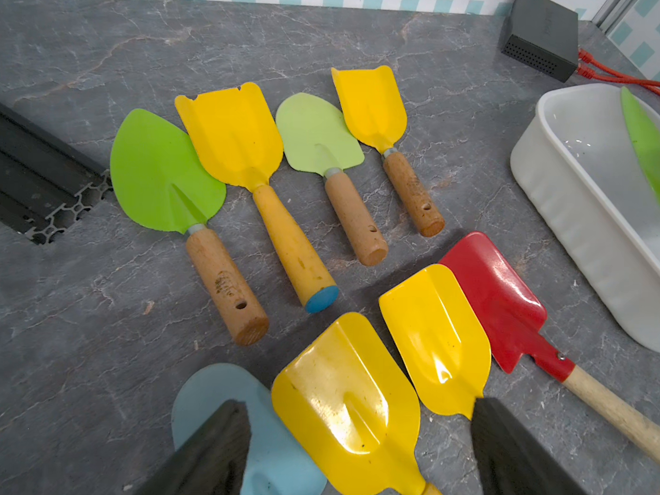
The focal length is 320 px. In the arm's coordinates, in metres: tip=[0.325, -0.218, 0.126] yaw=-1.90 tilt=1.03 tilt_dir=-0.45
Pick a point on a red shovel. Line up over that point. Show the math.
Red shovel: at (510, 312)
Where the gripper would land: (319, 431)
Gap right in the picture ≈ 0.151 m
Gap up in the picture ≈ 0.080 m
Picture right, in the arm's axes = (cos(yaw), sin(yaw)) = (cos(-1.90), sin(-1.90)) = (-0.323, -0.946)
Picture up, in the arm's axes = (-sin(yaw), cos(yaw)) = (0.946, -0.323)
Move = gap right × picture right + gap up × picture up = 0.151 × (-0.323, -0.946) + 0.080 × (0.946, -0.323) = (0.027, -0.169) m
New position = tip + move = (0.325, -0.218) + (0.027, -0.169) = (0.352, -0.387) m
Length of the move = √(0.027² + (-0.169)²) = 0.171 m
Already lined up (within 0.02 m)? 0.171 ≥ 0.02, so no
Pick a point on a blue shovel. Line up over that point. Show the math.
Blue shovel: at (283, 485)
Where the gripper would land: (319, 431)
Gap right in the picture ≈ -0.017 m
Gap up in the picture ≈ -0.024 m
Picture right, in the arm's axes = (cos(yaw), sin(yaw)) = (cos(-1.90), sin(-1.90)) = (-0.323, -0.946)
Picture up, in the arm's axes = (-sin(yaw), cos(yaw)) = (0.946, -0.323)
Move = gap right × picture right + gap up × picture up = -0.017 × (-0.323, -0.946) + (-0.024) × (0.946, -0.323) = (-0.017, 0.024) m
New position = tip + move = (0.325, -0.218) + (-0.017, 0.024) = (0.308, -0.194) m
Length of the move = √((-0.017)² + 0.024²) = 0.029 m
Already lined up (within 0.02 m)? 0.029 ≥ 0.02, so no
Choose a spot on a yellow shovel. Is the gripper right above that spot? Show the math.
Yellow shovel: at (368, 89)
Where the gripper would land: (319, 431)
Gap right in the picture ≈ 0.032 m
Gap up in the picture ≈ 0.281 m
Picture right, in the arm's axes = (cos(yaw), sin(yaw)) = (cos(-1.90), sin(-1.90)) = (-0.323, -0.946)
Picture up, in the arm's axes = (-sin(yaw), cos(yaw)) = (0.946, -0.323)
Move = gap right × picture right + gap up × picture up = 0.032 × (-0.323, -0.946) + 0.281 × (0.946, -0.323) = (0.255, -0.121) m
New position = tip + move = (0.325, -0.218) + (0.255, -0.121) = (0.580, -0.339) m
Length of the move = √(0.255² + (-0.121)²) = 0.282 m
Lined up (within 0.02 m)? 0.282 ≥ 0.02, so no
